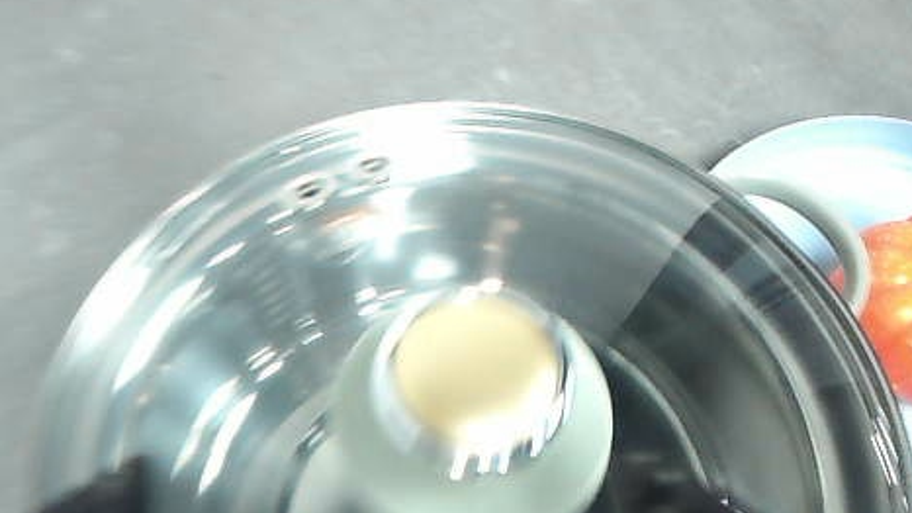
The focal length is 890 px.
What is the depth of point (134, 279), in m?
0.283
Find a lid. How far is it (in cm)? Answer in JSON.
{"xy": [384, 357], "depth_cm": 20.6}
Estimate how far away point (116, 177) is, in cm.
47.4
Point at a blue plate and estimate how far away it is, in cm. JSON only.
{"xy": [879, 167], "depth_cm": 45.6}
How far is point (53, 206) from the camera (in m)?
0.467
